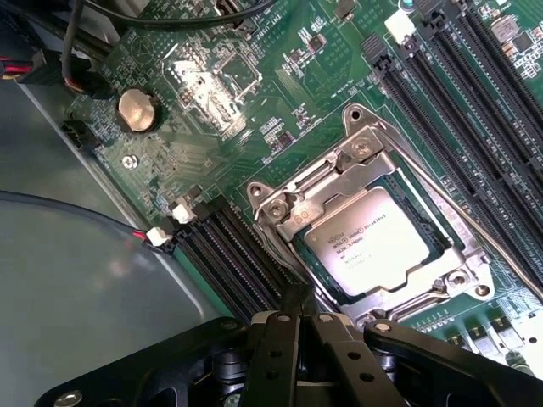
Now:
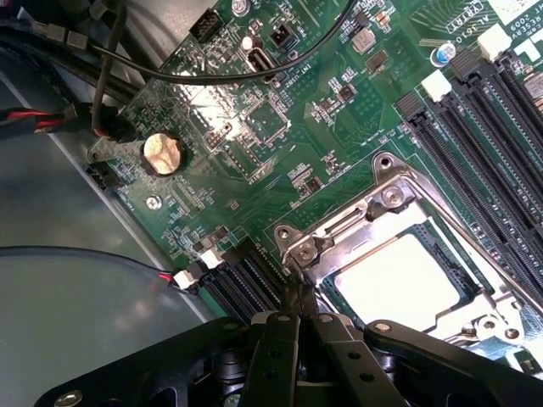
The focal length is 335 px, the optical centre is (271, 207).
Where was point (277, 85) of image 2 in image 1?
[248, 37]
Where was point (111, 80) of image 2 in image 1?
[88, 38]
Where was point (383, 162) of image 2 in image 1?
[353, 115]
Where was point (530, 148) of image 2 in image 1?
[498, 97]
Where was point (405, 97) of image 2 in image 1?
[368, 39]
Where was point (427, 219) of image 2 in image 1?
[396, 170]
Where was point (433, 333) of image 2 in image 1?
[404, 290]
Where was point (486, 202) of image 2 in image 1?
[456, 153]
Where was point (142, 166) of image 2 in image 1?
[117, 124]
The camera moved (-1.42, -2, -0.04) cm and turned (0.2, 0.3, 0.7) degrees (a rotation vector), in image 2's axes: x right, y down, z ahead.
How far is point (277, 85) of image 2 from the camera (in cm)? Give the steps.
Match in image 1: (248, 37)
Lens distortion: small
Corrected for the turn = (248, 37) rotated by (-0.2, -0.3, -0.7) degrees = (244, 39)
Disparity in y = 39 − 85 = -46 px
Pixels from centre = 39 − 207 = -168 px
Depth = (focal length × move down − pixels from centre × move ahead) ÷ disparity = (335 × (-2) − (-168) × (-0.04)) ÷ (-46) = (-670 − 6.72) ÷ (-46) = -676.72 ÷ (-46) = 14.7 cm
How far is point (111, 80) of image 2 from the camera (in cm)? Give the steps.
Match in image 1: (88, 38)
Lens distortion: small
Corrected for the turn = (88, 38) rotated by (-0.2, -0.3, -0.7) degrees = (84, 41)
Disparity in y = 41 − 80 = -39 px
Pixels from centre = 41 − 207 = -166 px
Depth = (focal length × move down − pixels from centre × move ahead) ÷ disparity = (335 × (-2) − (-166) × (-0.04)) ÷ (-39) = (-670 − 6.64) ÷ (-39) = -676.64 ÷ (-39) = 17.3 cm
